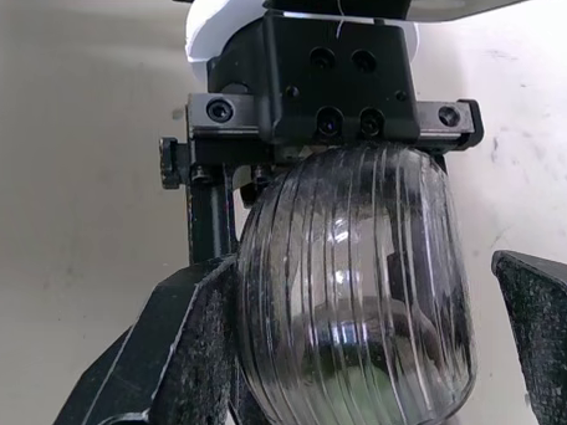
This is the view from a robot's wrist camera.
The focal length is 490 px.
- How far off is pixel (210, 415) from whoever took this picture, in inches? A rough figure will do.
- Looks like 3 inches.
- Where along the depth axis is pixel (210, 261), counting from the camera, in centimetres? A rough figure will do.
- Estimated at 10 centimetres.
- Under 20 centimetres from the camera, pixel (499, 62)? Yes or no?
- no
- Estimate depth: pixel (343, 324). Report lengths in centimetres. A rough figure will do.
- Depth: 8 centimetres.
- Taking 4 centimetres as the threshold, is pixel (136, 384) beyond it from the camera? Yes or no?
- yes
